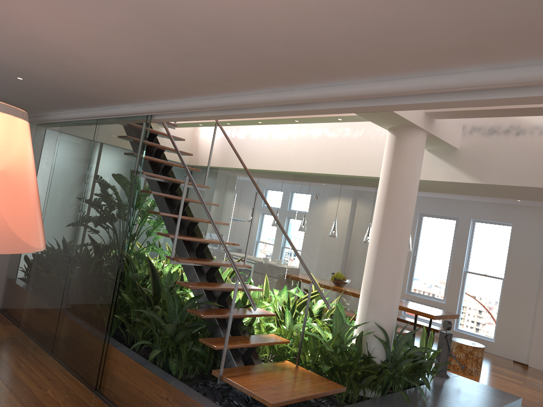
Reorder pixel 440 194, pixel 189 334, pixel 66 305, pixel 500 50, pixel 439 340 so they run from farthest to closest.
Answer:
1. pixel 440 194
2. pixel 439 340
3. pixel 66 305
4. pixel 189 334
5. pixel 500 50

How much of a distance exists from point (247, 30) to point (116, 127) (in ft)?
8.63

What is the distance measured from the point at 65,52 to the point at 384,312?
2964 mm

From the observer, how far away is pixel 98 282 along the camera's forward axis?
3992 mm

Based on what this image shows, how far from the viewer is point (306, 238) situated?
5.70 metres

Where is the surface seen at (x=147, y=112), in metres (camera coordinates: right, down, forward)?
(-0.98, -0.72, 3.71)

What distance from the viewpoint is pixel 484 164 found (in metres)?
4.21

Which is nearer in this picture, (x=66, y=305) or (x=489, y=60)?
(x=489, y=60)

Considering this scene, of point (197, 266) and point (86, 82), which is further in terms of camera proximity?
point (197, 266)

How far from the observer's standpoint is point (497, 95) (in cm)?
197

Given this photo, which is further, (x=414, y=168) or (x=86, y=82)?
(x=414, y=168)

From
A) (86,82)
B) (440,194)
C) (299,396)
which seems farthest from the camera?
(440,194)

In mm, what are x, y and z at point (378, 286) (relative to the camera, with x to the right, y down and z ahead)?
(879, 680, 3851)

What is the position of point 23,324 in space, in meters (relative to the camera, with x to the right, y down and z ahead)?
(-2.63, 1.29, 5.00)

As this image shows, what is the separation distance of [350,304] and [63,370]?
9.46ft

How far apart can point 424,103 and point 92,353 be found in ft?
10.7

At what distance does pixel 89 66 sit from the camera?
291 centimetres

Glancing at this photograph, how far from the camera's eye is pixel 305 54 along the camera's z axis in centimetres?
207

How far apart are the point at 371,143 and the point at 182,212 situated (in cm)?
215

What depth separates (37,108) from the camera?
4.92 metres

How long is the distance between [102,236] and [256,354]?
1.68 m

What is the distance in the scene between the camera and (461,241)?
9.00 metres

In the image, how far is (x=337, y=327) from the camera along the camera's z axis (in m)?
3.84
